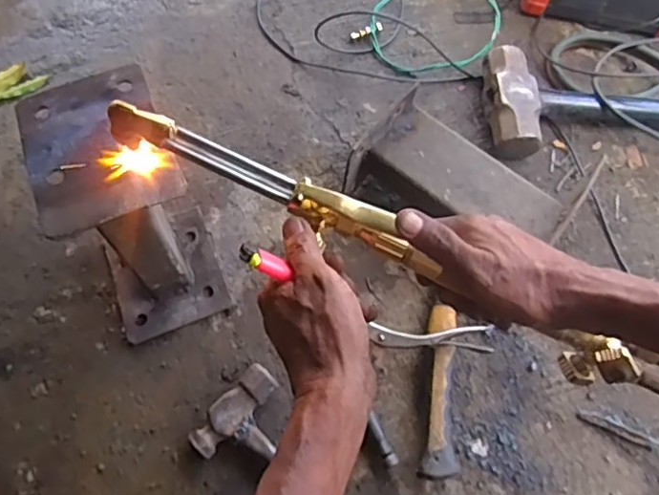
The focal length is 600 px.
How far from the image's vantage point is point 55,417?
0.68 meters

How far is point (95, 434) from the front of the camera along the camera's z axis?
2.203ft

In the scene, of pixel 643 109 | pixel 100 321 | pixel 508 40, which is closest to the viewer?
pixel 100 321

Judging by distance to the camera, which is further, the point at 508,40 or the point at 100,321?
the point at 508,40

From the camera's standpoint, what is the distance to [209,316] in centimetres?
72.4

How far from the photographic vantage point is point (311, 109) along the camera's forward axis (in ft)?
2.78

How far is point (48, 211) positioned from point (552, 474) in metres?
0.56

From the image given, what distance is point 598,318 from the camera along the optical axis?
0.39 m

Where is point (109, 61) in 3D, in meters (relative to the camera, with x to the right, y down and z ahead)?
(-0.332, -0.282, 0.851)

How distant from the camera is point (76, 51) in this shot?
853mm

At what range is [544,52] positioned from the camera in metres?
0.88

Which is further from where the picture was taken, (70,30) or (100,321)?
(70,30)

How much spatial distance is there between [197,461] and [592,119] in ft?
2.20

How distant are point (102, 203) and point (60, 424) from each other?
286 millimetres

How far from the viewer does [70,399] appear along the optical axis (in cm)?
68.2

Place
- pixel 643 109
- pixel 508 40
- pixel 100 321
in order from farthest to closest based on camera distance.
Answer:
pixel 508 40 > pixel 643 109 > pixel 100 321

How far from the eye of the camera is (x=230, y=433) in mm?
655

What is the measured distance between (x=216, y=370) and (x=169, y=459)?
99mm

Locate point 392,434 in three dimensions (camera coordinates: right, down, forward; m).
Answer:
(0.066, 0.194, 0.690)

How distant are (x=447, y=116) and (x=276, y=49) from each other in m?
0.28

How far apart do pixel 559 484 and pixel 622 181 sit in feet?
1.31

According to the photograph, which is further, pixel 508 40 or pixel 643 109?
pixel 508 40

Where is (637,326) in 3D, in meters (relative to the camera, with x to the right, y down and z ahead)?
(0.185, 0.044, 0.380)
